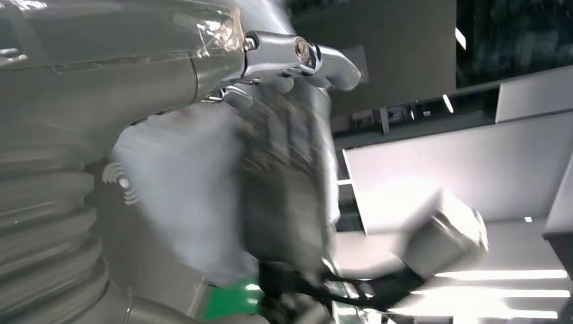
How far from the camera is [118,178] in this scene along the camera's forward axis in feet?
1.03
